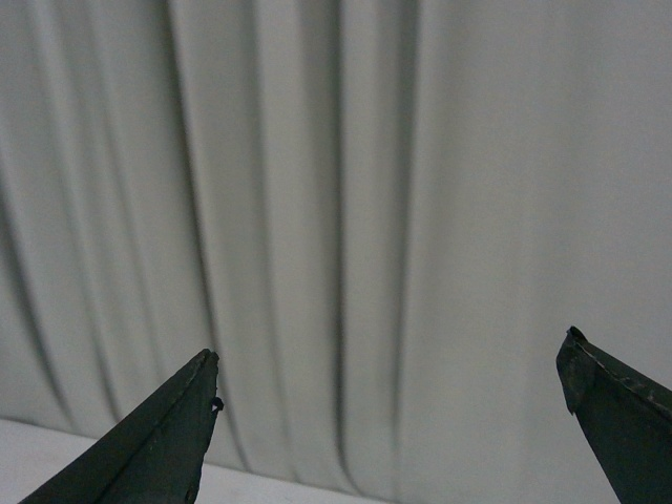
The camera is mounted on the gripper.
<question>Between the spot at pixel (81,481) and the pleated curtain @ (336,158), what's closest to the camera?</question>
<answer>The spot at pixel (81,481)</answer>
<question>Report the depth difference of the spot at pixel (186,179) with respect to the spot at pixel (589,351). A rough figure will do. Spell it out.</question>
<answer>Three hundred sixty-one millimetres</answer>
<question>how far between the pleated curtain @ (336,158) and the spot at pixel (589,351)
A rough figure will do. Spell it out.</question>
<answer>Three hundred twenty-five millimetres</answer>
